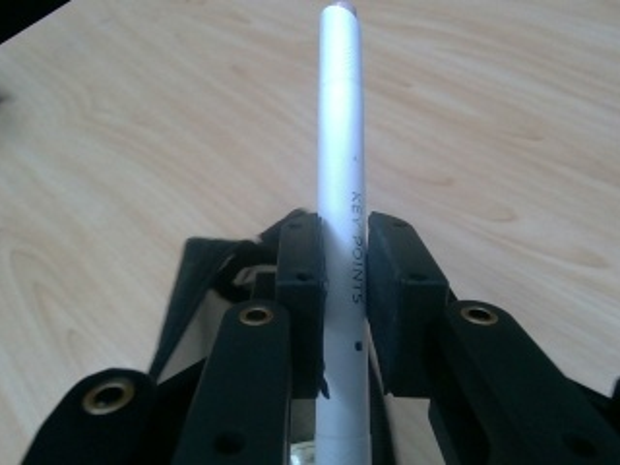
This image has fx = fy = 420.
[request] how far the point at x=256, y=188 from the point at x=469, y=200
Use centimetres.
[reply] 13.7 centimeters
[request] Say how far the point at x=24, y=365 is from the point at x=181, y=99. Use centimetres.
[reply] 22.6 centimeters
[request] Which one is deeper in the image, the point at x=152, y=299 or the point at x=99, y=86?
[reply] the point at x=99, y=86
[request] Based on this photo, what's the distance between the point at x=99, y=86 and the point at x=152, y=299 in centimetres?
[reply] 23.7 centimeters
[request] Can you tell how far the point at x=181, y=99 is from the camera in centimetres?
[reply] 35.0 centimeters
[request] So is the point at x=469, y=200 further from the camera than 64 centimeters, would you say? Yes or no?
[reply] no
